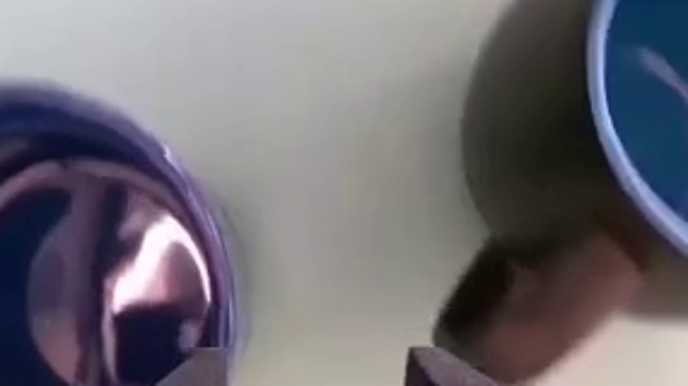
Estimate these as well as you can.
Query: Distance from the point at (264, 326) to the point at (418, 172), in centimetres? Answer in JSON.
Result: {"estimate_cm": 7.1}
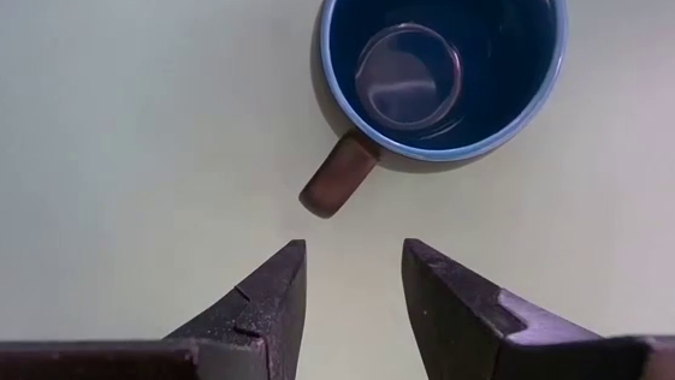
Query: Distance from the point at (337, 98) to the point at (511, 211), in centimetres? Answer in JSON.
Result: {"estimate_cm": 16.1}
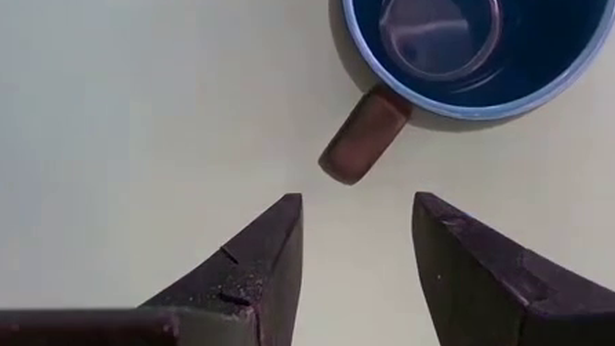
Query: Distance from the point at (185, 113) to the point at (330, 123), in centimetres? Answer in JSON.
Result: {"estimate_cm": 8.7}
